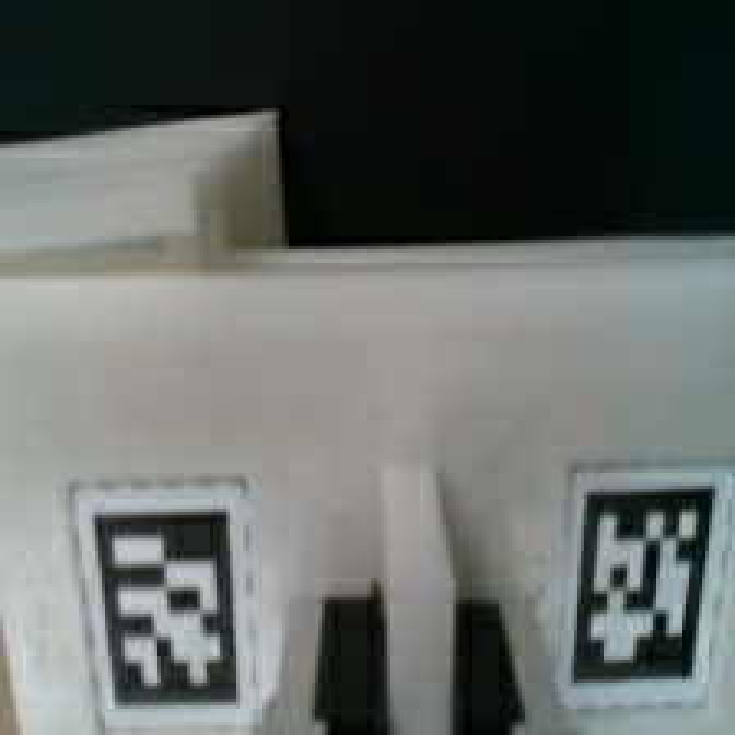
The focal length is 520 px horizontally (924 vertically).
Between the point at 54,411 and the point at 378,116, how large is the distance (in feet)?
0.250

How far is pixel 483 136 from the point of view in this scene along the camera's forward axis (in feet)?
0.397

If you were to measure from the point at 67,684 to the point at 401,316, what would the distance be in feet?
0.198

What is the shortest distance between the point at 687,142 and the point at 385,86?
7.0 centimetres

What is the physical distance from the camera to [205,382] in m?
0.071

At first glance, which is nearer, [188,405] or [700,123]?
[188,405]

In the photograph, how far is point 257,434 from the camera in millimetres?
73

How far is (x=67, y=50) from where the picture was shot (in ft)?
0.395

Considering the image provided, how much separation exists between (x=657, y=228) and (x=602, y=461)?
2.60 inches

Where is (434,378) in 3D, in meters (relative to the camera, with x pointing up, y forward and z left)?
(-0.001, 0.072, -0.009)

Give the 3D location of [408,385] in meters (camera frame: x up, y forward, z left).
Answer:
(-0.002, 0.072, -0.005)

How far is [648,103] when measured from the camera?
11.9 centimetres

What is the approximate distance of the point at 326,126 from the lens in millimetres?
122

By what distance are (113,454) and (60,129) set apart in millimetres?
74

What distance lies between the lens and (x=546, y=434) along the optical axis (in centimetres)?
7.4

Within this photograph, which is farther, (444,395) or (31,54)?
(31,54)

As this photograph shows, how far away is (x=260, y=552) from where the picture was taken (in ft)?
0.250

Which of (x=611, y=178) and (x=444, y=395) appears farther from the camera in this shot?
(x=611, y=178)

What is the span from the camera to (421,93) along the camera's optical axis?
12.0 centimetres

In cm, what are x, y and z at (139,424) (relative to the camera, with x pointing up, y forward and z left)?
(-0.5, 7.2, 3.2)

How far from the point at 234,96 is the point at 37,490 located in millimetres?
67
